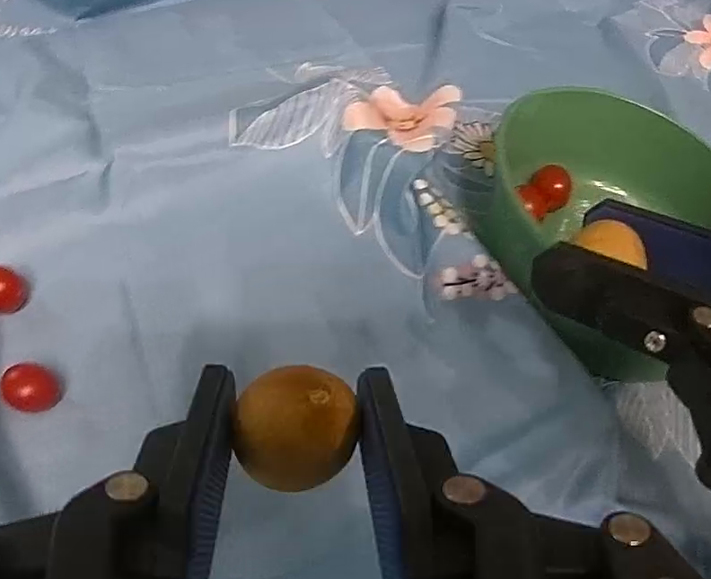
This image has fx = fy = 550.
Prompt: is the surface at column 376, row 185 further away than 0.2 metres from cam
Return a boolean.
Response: true

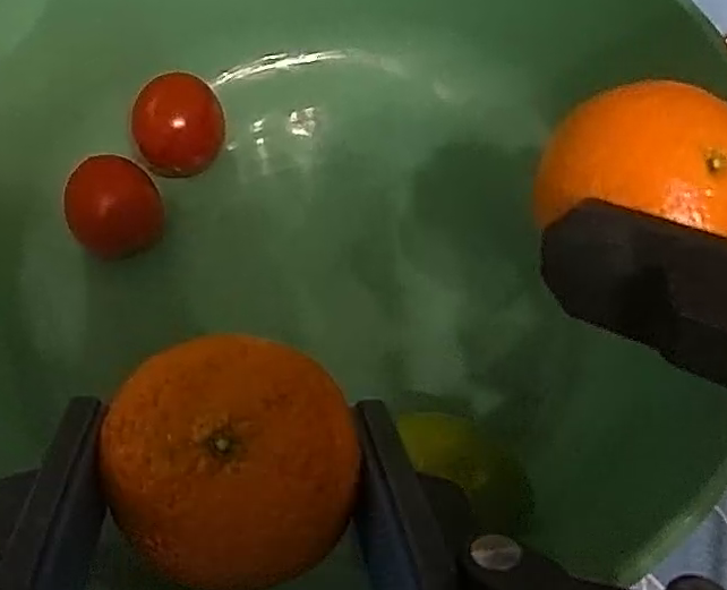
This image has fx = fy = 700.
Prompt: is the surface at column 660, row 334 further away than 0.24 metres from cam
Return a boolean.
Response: false

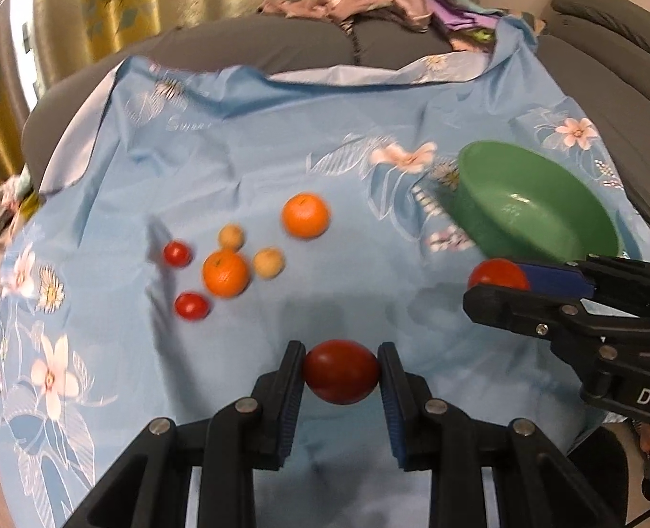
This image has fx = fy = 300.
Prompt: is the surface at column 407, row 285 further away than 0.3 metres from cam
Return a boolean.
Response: false

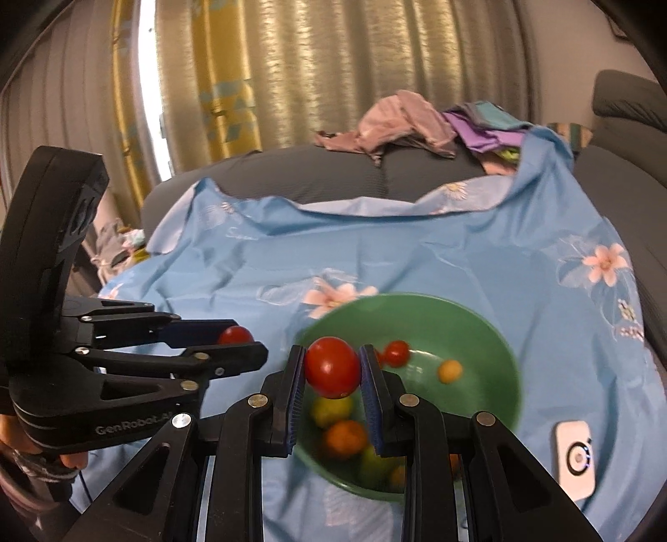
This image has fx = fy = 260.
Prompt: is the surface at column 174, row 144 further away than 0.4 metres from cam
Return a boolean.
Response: true

